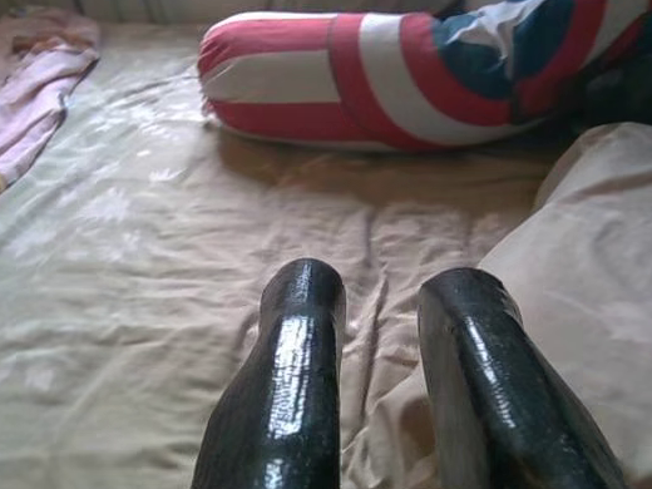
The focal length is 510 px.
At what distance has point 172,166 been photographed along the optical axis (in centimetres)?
83.9

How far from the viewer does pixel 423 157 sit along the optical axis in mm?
823

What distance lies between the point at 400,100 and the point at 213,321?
0.420 metres

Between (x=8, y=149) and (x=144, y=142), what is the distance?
20.9cm

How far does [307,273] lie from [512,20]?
0.773 meters

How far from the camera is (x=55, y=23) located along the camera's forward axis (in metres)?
1.272

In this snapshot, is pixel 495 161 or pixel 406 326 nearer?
pixel 406 326

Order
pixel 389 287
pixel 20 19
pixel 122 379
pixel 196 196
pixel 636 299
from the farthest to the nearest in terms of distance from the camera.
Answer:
pixel 20 19 → pixel 196 196 → pixel 389 287 → pixel 122 379 → pixel 636 299

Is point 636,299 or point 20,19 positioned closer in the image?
point 636,299

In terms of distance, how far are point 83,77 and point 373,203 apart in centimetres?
78.6

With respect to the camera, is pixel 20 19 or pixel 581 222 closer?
pixel 581 222

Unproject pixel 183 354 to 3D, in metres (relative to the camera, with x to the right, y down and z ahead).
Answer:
(-0.147, 0.114, 0.522)

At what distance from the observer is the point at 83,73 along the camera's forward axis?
114.0 cm

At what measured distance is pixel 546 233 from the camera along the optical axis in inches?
20.34

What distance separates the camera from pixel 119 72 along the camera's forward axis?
46.31 inches

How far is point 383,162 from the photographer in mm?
822

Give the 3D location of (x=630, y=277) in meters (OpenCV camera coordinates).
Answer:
(0.271, 0.030, 0.434)

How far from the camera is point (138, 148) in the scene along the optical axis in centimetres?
89.0

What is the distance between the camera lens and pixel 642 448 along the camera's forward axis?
0.304 metres

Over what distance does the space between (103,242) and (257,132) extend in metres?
0.307

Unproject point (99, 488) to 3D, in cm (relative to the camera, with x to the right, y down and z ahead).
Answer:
(-18.7, 20.2, 41.2)

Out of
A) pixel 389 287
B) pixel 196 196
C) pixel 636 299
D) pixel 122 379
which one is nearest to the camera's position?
pixel 636 299

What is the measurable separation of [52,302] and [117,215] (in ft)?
0.596
